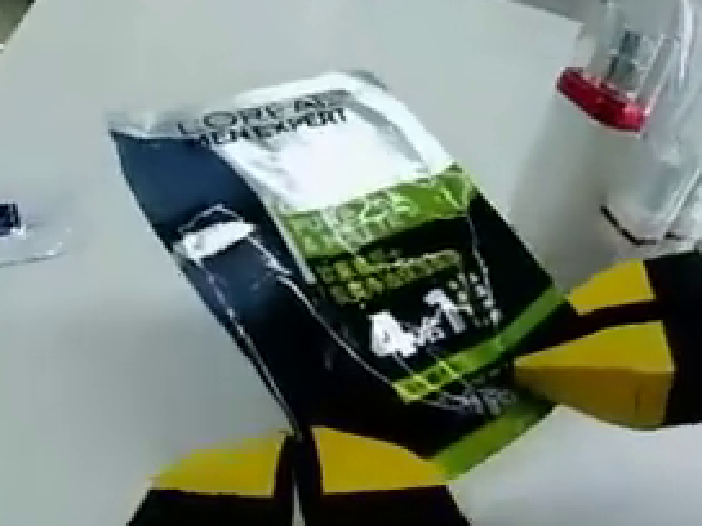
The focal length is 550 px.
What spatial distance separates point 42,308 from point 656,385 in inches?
8.62

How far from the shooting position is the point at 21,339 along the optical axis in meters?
0.185

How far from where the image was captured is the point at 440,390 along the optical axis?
0.483 ft

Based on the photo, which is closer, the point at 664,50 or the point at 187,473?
the point at 187,473

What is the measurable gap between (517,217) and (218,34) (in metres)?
0.351

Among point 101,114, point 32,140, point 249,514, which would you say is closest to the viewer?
point 249,514

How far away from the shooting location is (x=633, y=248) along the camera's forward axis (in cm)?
21.9

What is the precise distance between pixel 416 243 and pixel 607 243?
119mm

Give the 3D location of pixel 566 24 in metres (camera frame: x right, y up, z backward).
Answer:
(0.487, 0.500, -1.048)

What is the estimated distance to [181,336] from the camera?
0.698ft

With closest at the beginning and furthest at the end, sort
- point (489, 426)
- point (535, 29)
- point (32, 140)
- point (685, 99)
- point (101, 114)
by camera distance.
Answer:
1. point (489, 426)
2. point (685, 99)
3. point (32, 140)
4. point (101, 114)
5. point (535, 29)

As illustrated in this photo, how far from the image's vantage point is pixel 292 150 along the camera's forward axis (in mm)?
172

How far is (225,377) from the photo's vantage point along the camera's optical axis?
20.5 cm

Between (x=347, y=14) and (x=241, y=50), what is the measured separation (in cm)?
23.0

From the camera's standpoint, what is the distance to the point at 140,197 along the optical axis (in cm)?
15.5

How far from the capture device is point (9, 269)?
8.11 inches

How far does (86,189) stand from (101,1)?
33.3 cm

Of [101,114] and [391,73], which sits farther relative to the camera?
[391,73]

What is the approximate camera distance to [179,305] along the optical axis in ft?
0.737

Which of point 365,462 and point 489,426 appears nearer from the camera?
point 365,462

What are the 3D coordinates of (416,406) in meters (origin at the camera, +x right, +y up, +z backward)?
(0.018, -0.039, -0.144)

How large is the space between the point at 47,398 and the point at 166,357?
50 mm

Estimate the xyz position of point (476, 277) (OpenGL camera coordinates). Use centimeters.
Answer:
(3.7, -0.5, -16.1)
